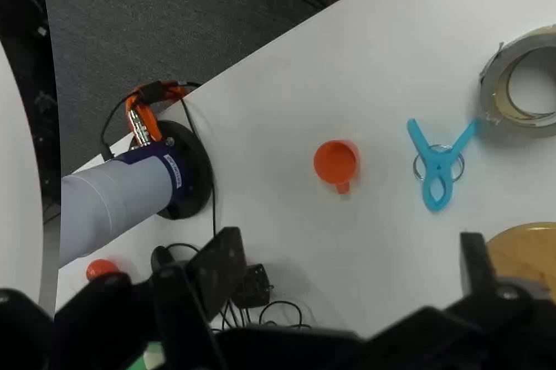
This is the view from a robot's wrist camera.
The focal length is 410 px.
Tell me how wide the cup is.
around 2.3 in
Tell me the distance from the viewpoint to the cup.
around 20.6 in
